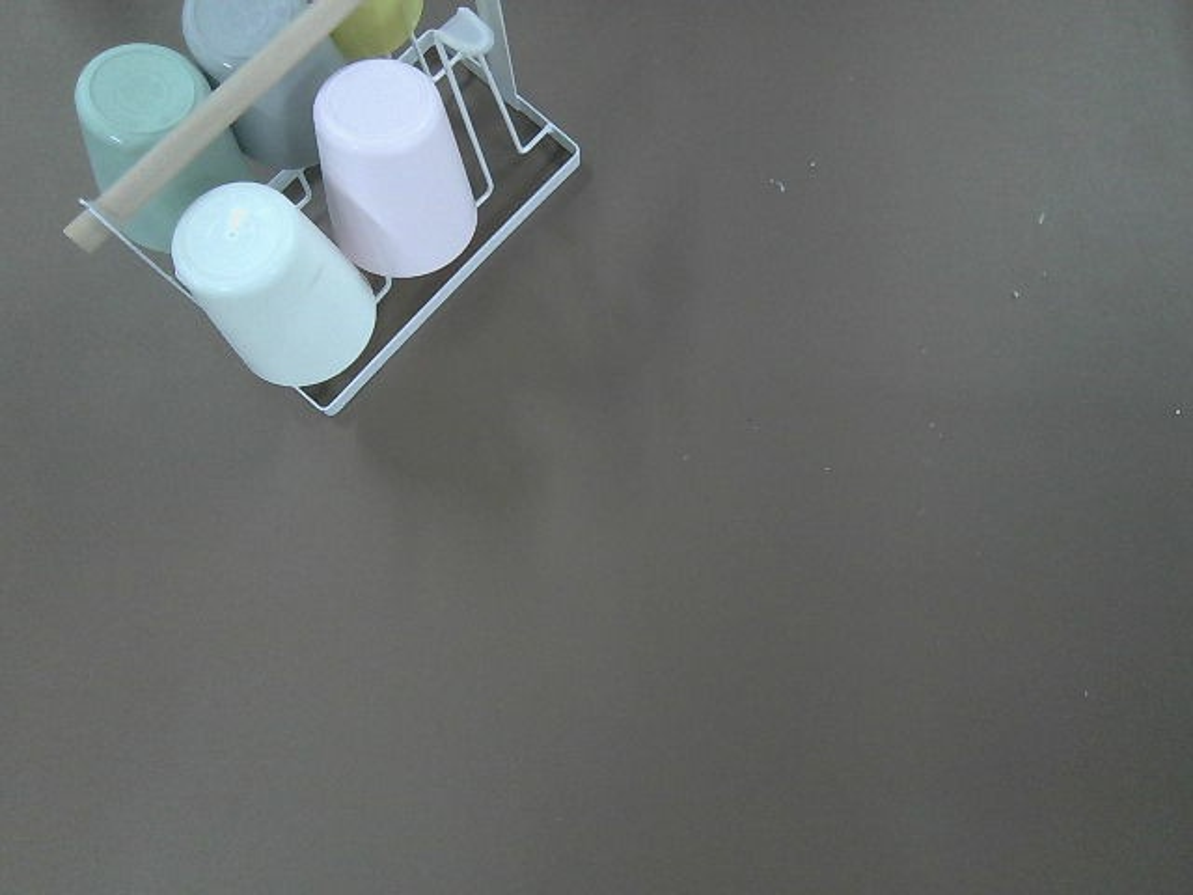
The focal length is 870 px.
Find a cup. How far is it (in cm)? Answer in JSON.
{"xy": [396, 178], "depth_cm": 39.8}
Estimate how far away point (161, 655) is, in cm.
49.8
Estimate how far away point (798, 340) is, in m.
0.532
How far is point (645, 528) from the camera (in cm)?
51.0
